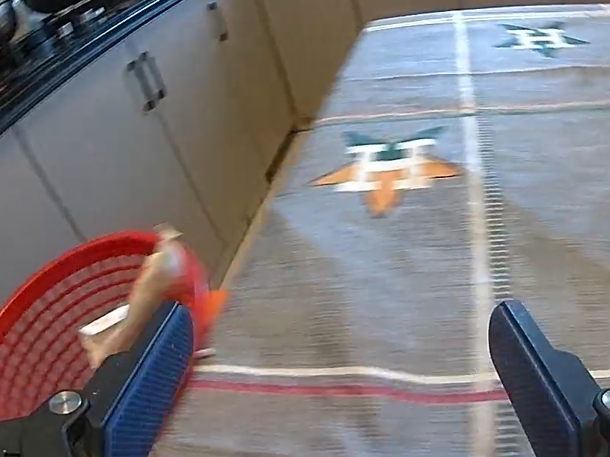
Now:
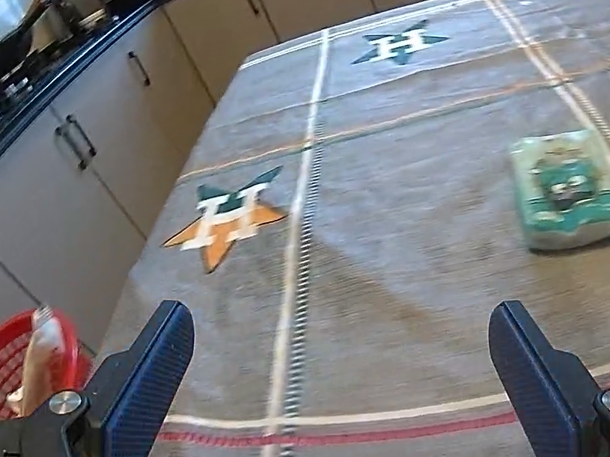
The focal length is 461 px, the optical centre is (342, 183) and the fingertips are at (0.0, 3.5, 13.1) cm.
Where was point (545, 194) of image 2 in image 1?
out of view
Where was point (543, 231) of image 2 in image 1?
out of view
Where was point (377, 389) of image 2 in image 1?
[593, 347]
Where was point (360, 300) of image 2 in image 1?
[560, 262]
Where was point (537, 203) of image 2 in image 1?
out of view
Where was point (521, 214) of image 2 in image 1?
out of view
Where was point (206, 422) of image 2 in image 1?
[399, 376]
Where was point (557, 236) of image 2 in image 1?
out of view
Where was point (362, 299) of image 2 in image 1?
[562, 261]
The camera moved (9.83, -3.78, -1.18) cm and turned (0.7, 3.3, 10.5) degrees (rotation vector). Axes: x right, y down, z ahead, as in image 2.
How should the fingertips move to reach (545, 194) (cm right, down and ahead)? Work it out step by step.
Same point in image 1: out of view, so can't triangulate
Depth: about 22.6 cm
Right of the camera: about 10.7 cm
Down from the camera: about 0.6 cm
From the fingertips = (right, down, depth) - fingertips = (10.7, 0.6, 22.6) - (0.0, 3.5, 13.1) = (10.7, -2.9, 9.5) cm
Between the fingers? no
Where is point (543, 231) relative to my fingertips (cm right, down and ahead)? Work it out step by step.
Same point in image 1: out of view, so can't triangulate
Depth: about 21.3 cm
Right of the camera: about 10.0 cm
Down from the camera: about 2.4 cm
From the fingertips = (right, down, depth) - fingertips = (10.0, 2.4, 21.3) - (0.0, 3.5, 13.1) = (10.0, -1.1, 8.2) cm
Between the fingers? no
